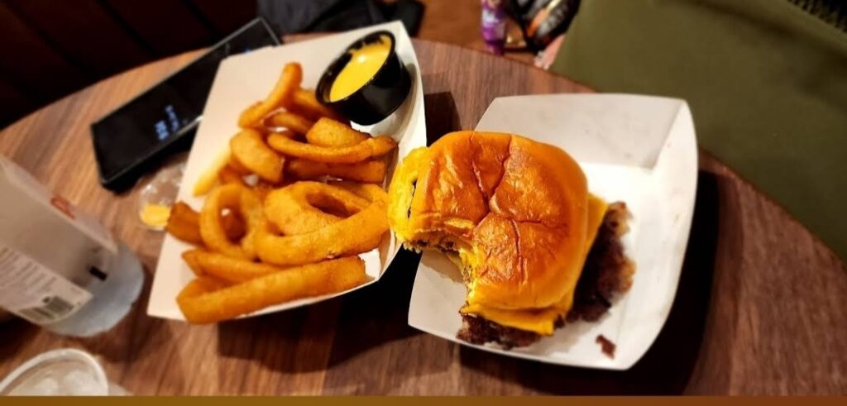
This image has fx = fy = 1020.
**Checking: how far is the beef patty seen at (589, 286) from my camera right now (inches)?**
21.1 inches

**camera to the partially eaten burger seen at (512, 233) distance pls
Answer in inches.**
17.8 inches

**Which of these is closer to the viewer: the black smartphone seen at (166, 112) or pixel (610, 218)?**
pixel (610, 218)

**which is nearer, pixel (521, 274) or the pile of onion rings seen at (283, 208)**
pixel (521, 274)

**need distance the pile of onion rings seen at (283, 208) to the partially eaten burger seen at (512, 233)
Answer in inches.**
6.6 inches

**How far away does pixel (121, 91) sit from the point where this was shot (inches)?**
30.6 inches

